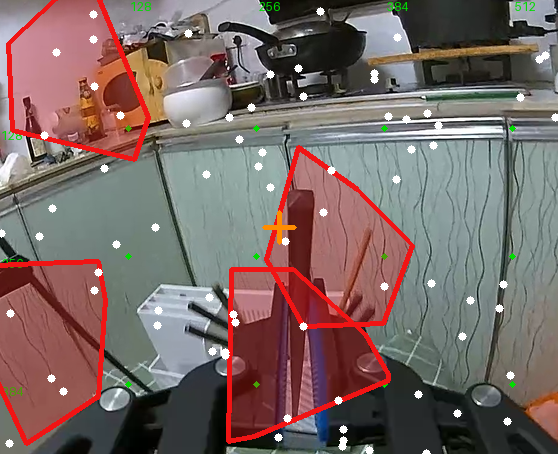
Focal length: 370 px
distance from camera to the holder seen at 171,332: 401 mm
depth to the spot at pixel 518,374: 652 mm
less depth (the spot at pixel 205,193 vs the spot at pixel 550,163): the spot at pixel 550,163
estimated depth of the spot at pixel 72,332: 843 mm
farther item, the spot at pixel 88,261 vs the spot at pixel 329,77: the spot at pixel 329,77
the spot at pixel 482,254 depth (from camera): 622 mm
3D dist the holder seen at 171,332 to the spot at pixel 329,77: 888 mm
